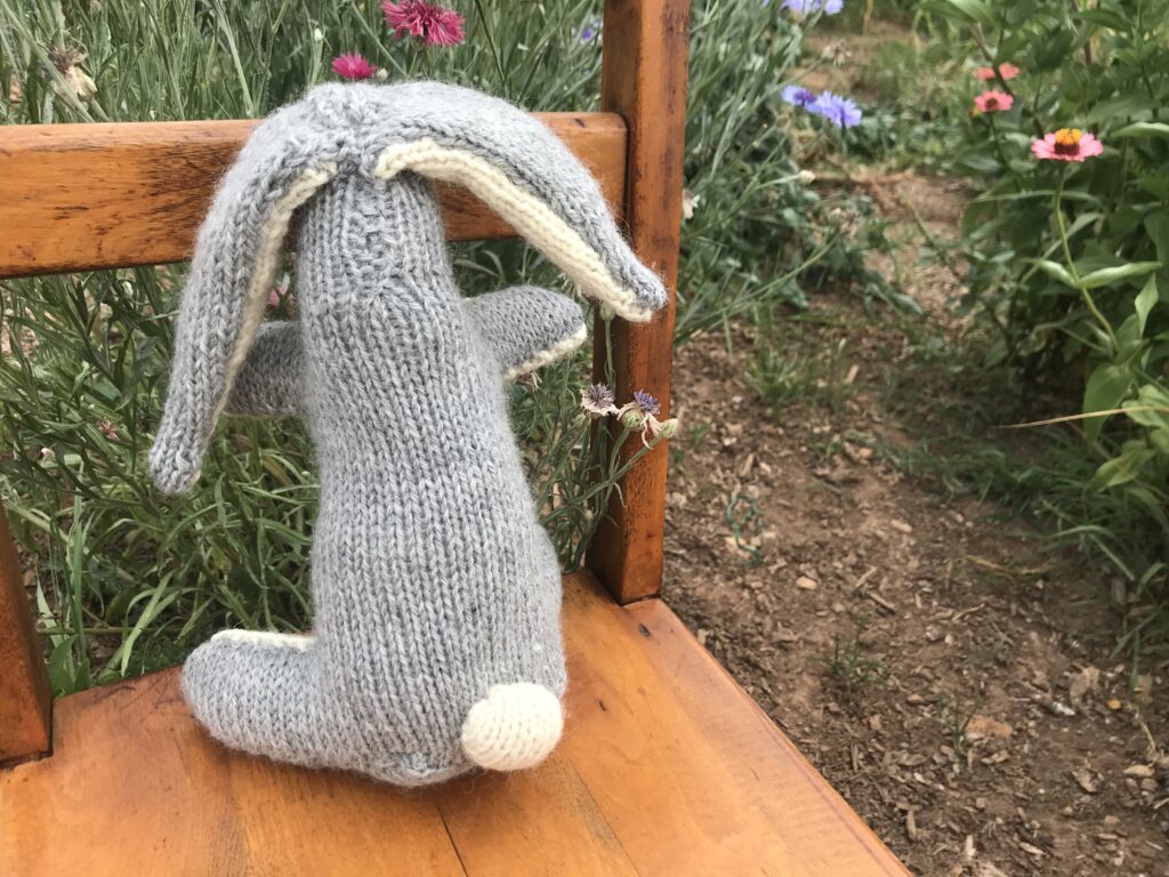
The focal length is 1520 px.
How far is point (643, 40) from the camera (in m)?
0.85
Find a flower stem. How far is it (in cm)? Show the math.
Location: (1071, 260)
Edges: (1059, 169), (1113, 350)
Size in pixels = sqrt((1113 - 1059)^2 + (350 - 169)^2) = 189 px
Actual size: about 15.7 cm
Distance = focal length * actual size / size in pixels = 1520 * 15.7 / 189 = 126.3 cm
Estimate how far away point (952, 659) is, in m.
1.28
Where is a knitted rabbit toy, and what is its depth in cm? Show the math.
Location: (395, 427)
Edges: (389, 778), (395, 88)
Size in pixels = sqrt((395 - 389)^2 + (778 - 88)^2) = 690 px
Actual size: about 35.1 cm
Distance = focal length * actual size / size in pixels = 1520 * 35.1 / 690 = 77.3 cm
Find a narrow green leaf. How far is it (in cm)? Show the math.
Location: (1117, 274)
Edges: (1073, 284), (1160, 263)
Size in pixels = sqrt((1160 - 1073)^2 + (284 - 263)^2) = 89 px
Actual size: about 7.0 cm
Distance = focal length * actual size / size in pixels = 1520 * 7.0 / 89 = 119.6 cm
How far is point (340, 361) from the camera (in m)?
0.75
